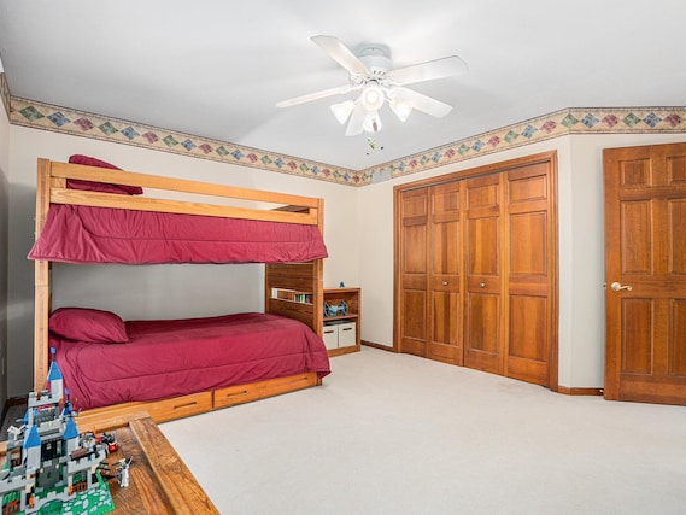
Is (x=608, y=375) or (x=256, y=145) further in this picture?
(x=256, y=145)

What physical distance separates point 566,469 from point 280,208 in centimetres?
364

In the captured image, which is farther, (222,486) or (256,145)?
(256,145)

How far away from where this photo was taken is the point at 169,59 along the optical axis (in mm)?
2587

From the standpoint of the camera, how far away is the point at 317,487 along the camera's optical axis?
6.28 feet

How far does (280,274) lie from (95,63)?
7.96 feet

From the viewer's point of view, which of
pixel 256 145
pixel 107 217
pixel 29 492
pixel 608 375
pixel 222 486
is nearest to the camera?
pixel 29 492

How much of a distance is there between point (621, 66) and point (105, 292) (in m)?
4.45

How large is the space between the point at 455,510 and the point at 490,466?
0.47m

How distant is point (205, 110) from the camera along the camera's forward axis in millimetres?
3399

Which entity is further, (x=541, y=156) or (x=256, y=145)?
(x=256, y=145)

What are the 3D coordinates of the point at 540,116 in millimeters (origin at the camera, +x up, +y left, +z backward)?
(1278, -1794, -3445)

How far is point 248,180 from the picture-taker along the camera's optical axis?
446 centimetres

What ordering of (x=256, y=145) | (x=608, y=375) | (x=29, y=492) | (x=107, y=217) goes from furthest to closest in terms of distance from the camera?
(x=256, y=145) → (x=608, y=375) → (x=107, y=217) → (x=29, y=492)

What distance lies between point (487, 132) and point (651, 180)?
1467 mm

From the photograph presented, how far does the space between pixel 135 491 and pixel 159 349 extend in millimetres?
1711

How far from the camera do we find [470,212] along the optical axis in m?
4.07

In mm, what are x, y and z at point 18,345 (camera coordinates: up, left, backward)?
(-701, 2579, -3154)

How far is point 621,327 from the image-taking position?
3073 millimetres

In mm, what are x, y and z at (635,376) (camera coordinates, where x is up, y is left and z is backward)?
(-957, -2349, -3024)

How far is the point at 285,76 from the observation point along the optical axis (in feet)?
9.09

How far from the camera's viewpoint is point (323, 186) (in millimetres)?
5127

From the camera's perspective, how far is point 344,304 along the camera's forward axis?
496 cm
